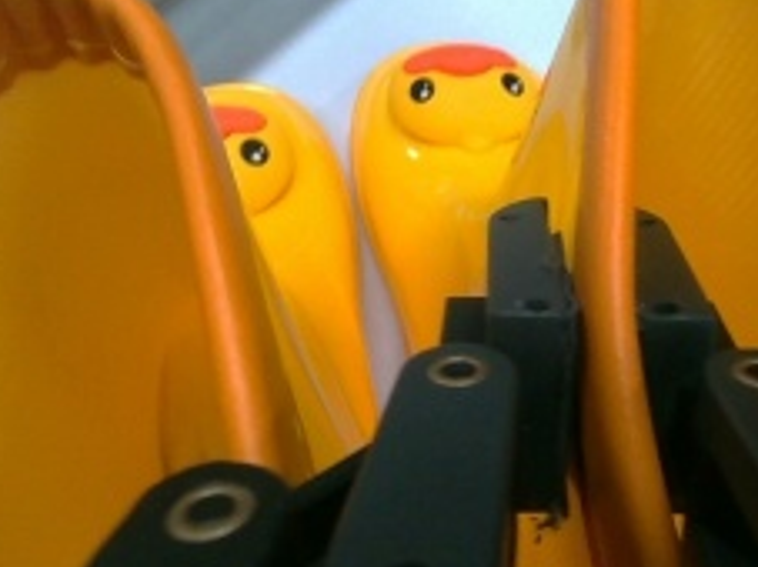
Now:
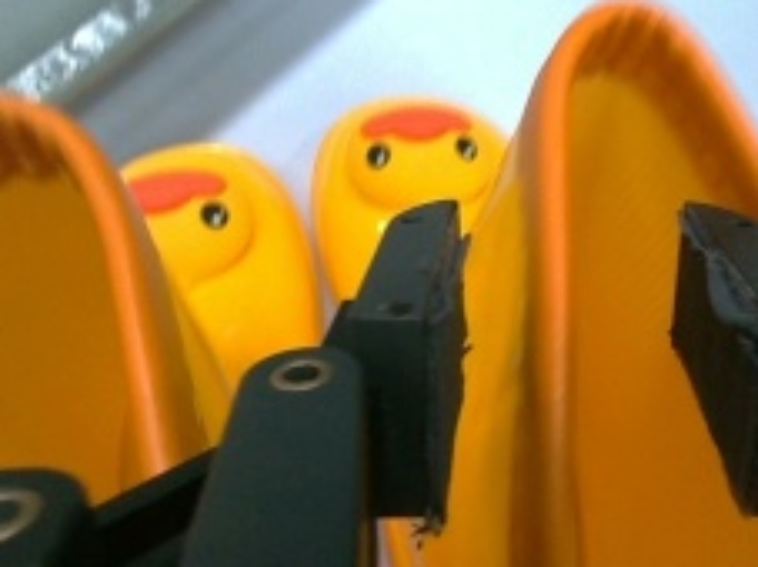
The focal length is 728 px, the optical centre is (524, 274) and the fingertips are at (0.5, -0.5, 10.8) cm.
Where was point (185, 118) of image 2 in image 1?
[220, 57]
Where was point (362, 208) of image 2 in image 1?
[406, 144]
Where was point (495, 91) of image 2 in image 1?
[537, 34]
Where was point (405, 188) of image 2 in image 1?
[451, 124]
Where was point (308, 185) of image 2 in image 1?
[348, 127]
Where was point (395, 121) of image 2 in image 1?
[438, 58]
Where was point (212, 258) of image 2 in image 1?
[254, 194]
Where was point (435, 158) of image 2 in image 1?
[482, 92]
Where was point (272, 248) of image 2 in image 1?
[312, 189]
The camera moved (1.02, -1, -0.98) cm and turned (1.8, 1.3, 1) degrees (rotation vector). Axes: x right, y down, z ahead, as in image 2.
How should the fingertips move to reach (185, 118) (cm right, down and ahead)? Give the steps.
In image 1: (220, 57)
Lens distortion: small
Without the rotation = (220, 57) rotated by (-1.8, -1.3, -1) degrees = (200, 85)
Disparity in y = 85 - 118 = -33 px
Pixels from centre = 85 - 274 = -189 px
Depth = (focal length * move down - pixels from centre * move ahead) / disparity = (728 * (-1) - (-189) * (-0.98)) / (-33) = (-728 - 185.22) / (-33) = -913.22 / (-33) = 27.7 cm
Right of the camera = (x - centre x) * depth / focal length = (185 - 524) * 27.7 / 728 = -12.9 cm
Down from the camera = (y - centre y) * depth / focal length = (118 - 274) * 27.7 / 728 = -5.9 cm
Offset = (right, down, depth) - fingertips = (-12.9, -5.9, 27.7) - (0.5, -0.5, 10.8) = (-13.4, -5.4, 16.9) cm
Between the fingers? no
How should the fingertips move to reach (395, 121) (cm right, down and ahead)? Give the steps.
In image 1: (438, 58)
Lens distortion: small
Without the rotation = (438, 58) rotated by (-1.8, -1.3, -1) degrees = (418, 84)
Disparity in y = 84 - 121 = -37 px
Pixels from centre = 84 - 274 = -190 px
Depth = (focal length * move down - pixels from centre * move ahead) / disparity = (728 * (-1) - (-190) * (-0.98)) / (-37) = (-728 - 186.2) / (-37) = -914.2 / (-37) = 24.7 cm
Right of the camera = (x - centre x) * depth / focal length = (395 - 524) * 24.7 / 728 = -4.4 cm
Down from the camera = (y - centre y) * depth / focal length = (121 - 274) * 24.7 / 728 = -5.2 cm
Offset = (right, down, depth) - fingertips = (-4.4, -5.2, 24.7) - (0.5, -0.5, 10.8) = (-4.9, -4.7, 13.9) cm
Between the fingers? no
